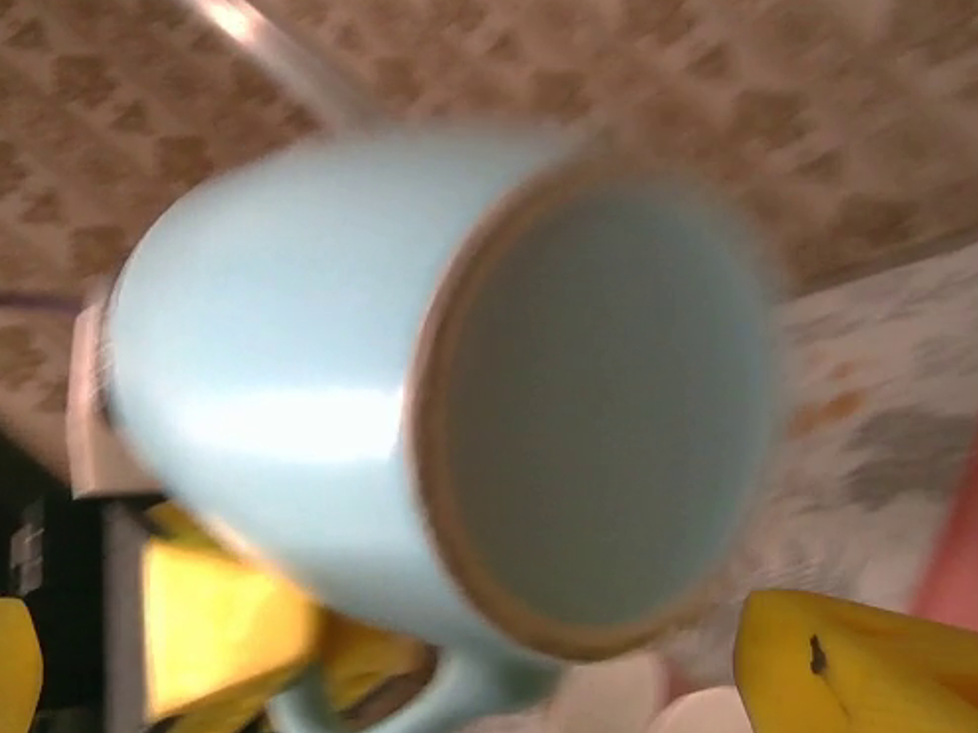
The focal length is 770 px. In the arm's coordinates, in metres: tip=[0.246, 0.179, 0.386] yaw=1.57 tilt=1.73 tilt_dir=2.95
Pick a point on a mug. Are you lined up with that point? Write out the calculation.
Mug: at (447, 368)
Spot straight below the gripper: (386, 631)
Error right in the image ≈ 0.031 m
Error up in the image ≈ -0.011 m (measured parallel to the ground, though from here the point appears above the landing spot)
Image right, in the arm's axes = (cos(yaw), sin(yaw)) = (cos(1.57), sin(1.57)) = (0.001, 1.000)
Image up, in the arm's axes = (-sin(yaw), cos(yaw)) = (-1.000, 0.001)
Move = error right × image right + error up × image up = 0.031 × (0.001, 1.000) + (-0.011) × (-1.000, 0.001) = (0.011, 0.031) m
New position = tip + move = (0.246, 0.179) + (0.011, 0.031) = (0.257, 0.210) m
Length of the move = √(0.011² + 0.031²) = 0.033 m
Lined up (within 0.02 m)? 0.033 ≥ 0.02, so no
